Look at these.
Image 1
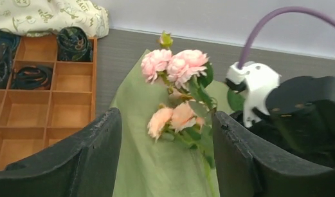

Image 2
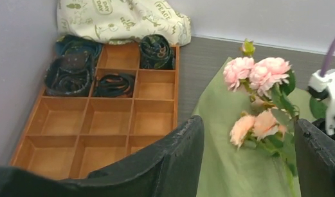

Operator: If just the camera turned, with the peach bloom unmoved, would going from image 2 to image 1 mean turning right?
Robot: yes
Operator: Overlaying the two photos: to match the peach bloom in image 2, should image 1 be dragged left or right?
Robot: right
